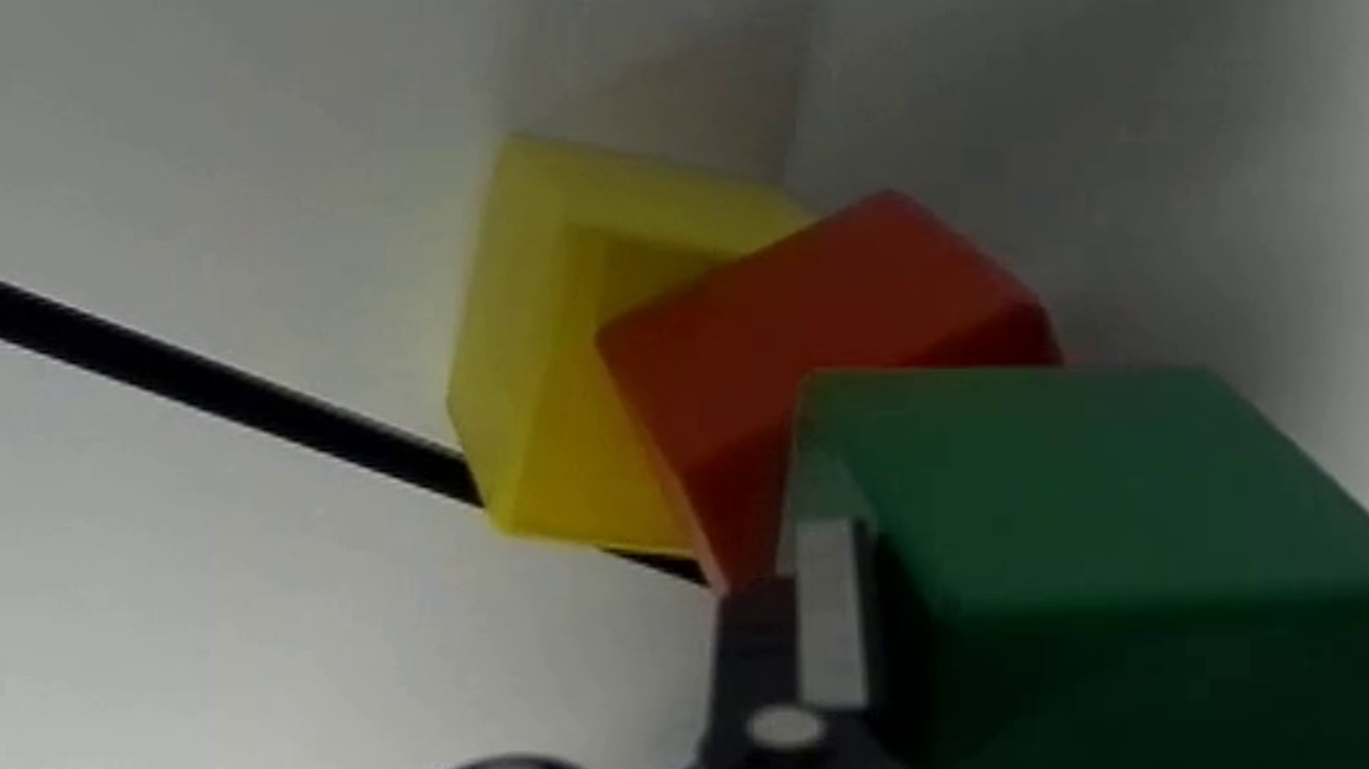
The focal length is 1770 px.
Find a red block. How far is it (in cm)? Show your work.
Position in the image: (866, 298)
Edges: (657, 463), (1019, 282)
Apparent span = √((1019 − 657)² + (463 − 282)²) = 405 px
True span ≈ 5.0 cm
Depth = focal length × true span ÷ apparent span = 1770 × 5.0 ÷ 405 = 21.9 cm
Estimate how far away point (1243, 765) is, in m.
0.160
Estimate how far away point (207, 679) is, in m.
0.312
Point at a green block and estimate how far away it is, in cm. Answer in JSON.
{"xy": [1163, 612], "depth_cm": 15.3}
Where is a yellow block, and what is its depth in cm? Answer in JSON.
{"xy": [613, 225], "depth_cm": 25.0}
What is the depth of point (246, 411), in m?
0.296
